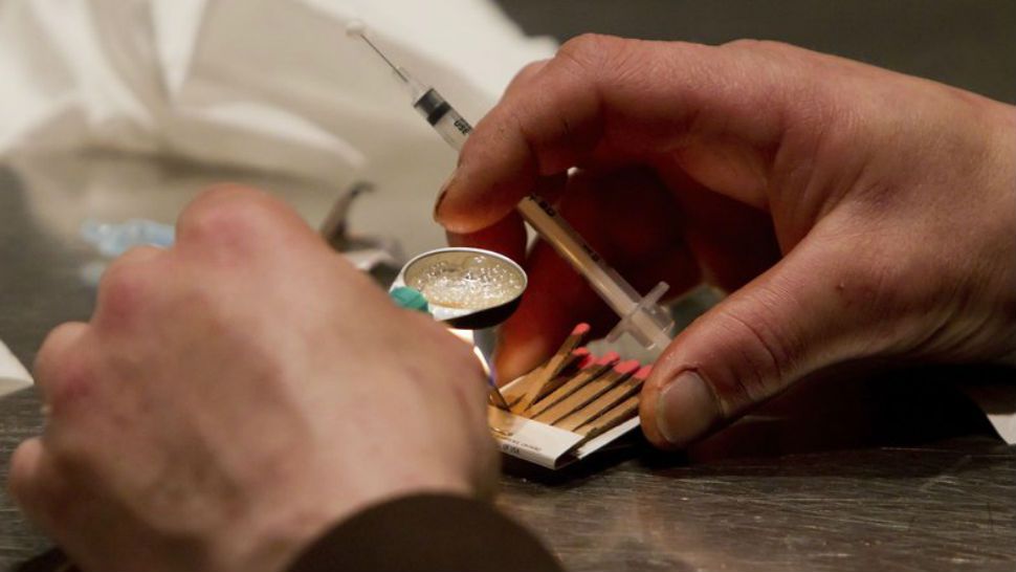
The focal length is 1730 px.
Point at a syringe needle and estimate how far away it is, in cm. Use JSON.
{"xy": [362, 36], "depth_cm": 28.4}
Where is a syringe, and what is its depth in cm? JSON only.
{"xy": [551, 223], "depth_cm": 27.6}
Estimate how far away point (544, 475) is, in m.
0.236
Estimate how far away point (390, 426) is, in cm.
18.6
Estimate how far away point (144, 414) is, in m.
0.192
